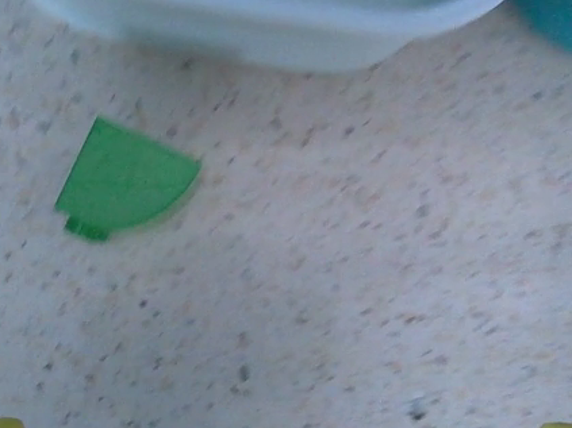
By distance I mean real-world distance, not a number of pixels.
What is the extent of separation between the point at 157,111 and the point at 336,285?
85mm

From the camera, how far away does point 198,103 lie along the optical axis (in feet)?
0.593

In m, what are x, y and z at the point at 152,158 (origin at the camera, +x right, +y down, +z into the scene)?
(-0.037, -0.015, 0.146)

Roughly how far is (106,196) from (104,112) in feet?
0.147

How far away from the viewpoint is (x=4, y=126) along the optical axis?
0.170 meters

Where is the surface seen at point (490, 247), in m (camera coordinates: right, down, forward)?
(0.075, 0.013, 0.194)

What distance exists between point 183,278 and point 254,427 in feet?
0.186

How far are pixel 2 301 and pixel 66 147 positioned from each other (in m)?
0.054

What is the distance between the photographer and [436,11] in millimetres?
124

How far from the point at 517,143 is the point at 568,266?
0.165 feet

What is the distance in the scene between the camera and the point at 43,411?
0.165 metres

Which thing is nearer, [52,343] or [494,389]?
[52,343]

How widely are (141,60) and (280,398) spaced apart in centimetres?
12.4

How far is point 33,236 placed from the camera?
0.554ft

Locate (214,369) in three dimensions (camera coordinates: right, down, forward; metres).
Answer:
(-0.024, 0.053, 0.175)

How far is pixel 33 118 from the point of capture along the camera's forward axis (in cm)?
17.2

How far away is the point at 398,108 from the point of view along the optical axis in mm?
192

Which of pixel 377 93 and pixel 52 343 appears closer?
pixel 52 343

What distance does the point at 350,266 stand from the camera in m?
0.185

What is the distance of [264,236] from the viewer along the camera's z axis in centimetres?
18.1
